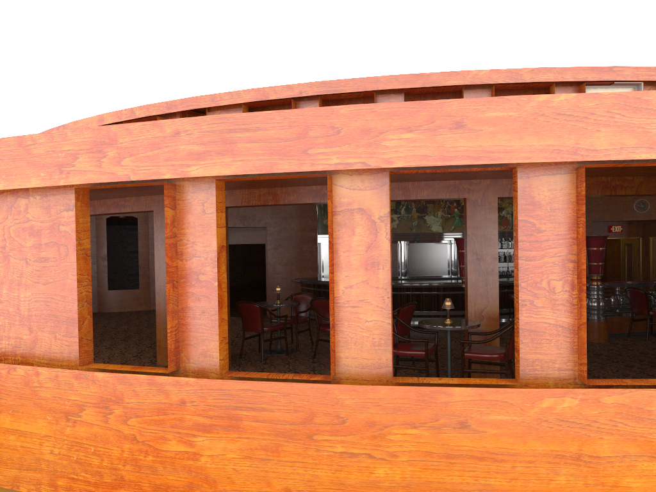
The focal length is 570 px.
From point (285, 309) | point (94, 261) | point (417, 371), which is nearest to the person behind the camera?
point (417, 371)

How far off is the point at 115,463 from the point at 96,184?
7.28 ft

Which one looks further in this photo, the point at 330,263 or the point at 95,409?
the point at 95,409

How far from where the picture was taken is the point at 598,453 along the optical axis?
3.66 m

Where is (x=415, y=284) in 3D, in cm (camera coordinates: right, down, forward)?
(196, 69, 1275)

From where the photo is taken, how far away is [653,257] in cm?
1603

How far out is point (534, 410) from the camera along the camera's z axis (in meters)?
3.69

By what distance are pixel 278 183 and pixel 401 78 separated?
1.87 m

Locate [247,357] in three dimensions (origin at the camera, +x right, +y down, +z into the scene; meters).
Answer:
(-1.13, 1.45, 7.96)

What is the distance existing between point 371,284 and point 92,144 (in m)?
2.40

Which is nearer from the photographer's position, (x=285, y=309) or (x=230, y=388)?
(x=230, y=388)

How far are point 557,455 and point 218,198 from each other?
2.90 metres

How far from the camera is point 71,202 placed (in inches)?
187

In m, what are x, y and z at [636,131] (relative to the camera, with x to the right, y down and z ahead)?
(1.96, -0.78, 3.61)

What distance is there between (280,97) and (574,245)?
13.7ft

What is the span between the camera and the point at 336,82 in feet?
21.9

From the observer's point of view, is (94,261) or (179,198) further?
(94,261)

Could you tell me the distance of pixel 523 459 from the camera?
3.70 metres

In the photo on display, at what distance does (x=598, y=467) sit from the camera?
367cm

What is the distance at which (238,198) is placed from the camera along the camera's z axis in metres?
6.98

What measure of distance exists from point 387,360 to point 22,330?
3.27m

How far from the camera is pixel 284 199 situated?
6785mm

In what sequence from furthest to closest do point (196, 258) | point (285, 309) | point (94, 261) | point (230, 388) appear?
point (285, 309)
point (94, 261)
point (196, 258)
point (230, 388)
